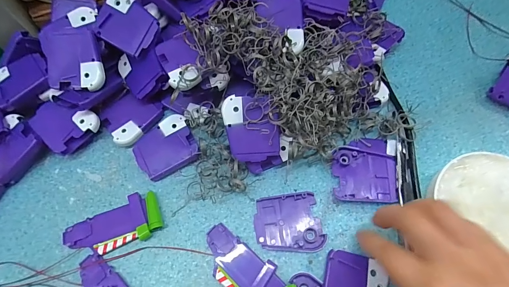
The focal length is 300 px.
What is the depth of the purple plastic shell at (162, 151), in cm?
30.2
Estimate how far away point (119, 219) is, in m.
0.272
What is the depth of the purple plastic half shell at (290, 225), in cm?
27.5
